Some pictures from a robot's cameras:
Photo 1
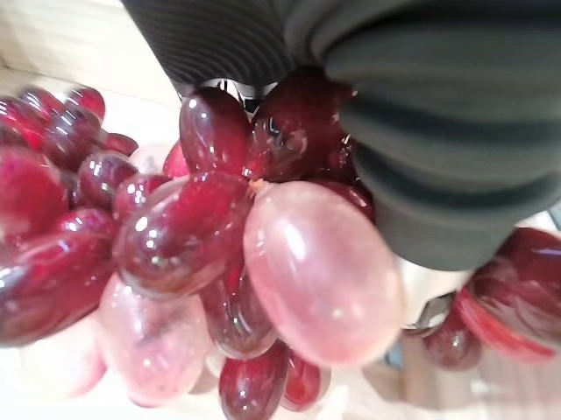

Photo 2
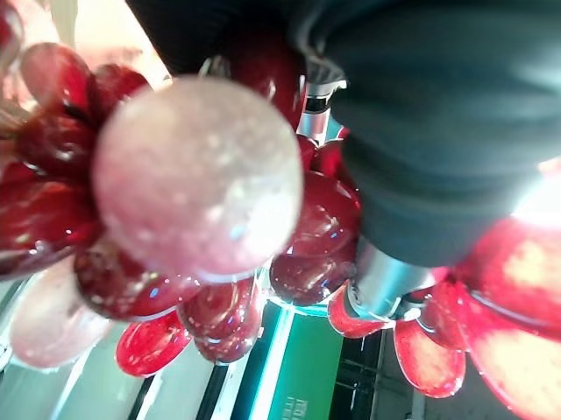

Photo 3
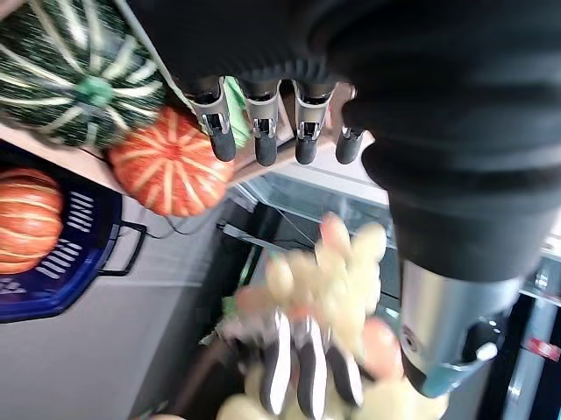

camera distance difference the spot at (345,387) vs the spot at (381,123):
3.3 in
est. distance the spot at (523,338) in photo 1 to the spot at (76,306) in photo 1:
4.8 in
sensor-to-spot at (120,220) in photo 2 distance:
2.4 in
